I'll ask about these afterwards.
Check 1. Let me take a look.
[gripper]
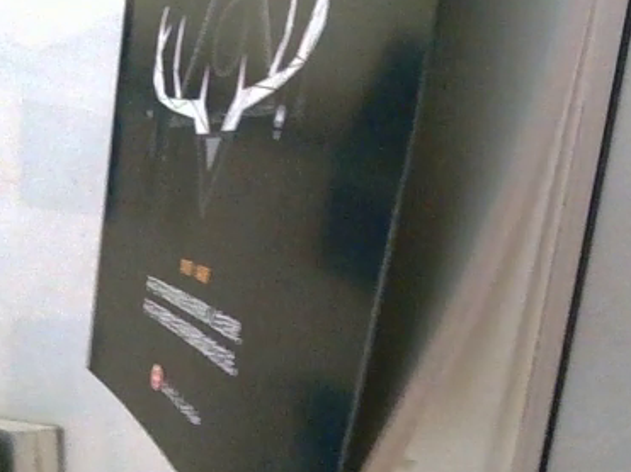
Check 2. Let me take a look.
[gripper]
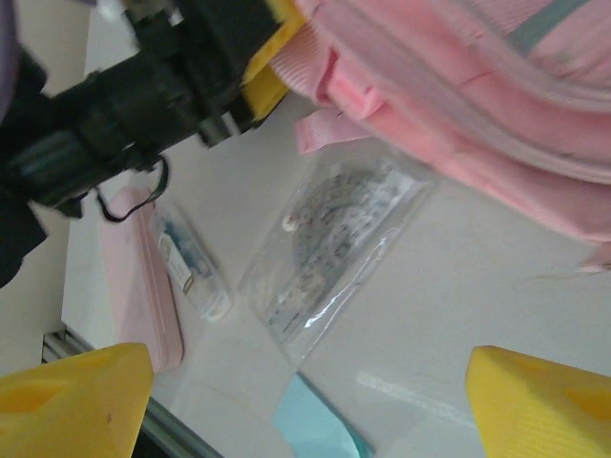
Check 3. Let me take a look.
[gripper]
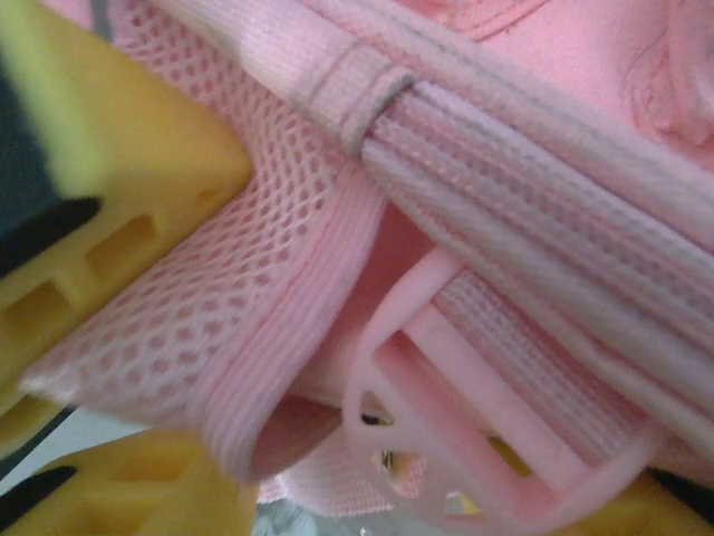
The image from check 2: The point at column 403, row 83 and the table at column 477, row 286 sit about 11.8 cm from each other.
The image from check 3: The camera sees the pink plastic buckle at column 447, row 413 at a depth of 6.2 cm.
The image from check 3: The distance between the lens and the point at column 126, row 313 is 6.1 cm.
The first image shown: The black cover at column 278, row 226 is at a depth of 11.3 cm.
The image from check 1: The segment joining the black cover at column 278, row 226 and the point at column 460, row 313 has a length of 3.8 cm.
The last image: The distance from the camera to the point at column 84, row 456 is 6.8 cm.
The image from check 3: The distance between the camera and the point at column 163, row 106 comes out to 6.2 cm.
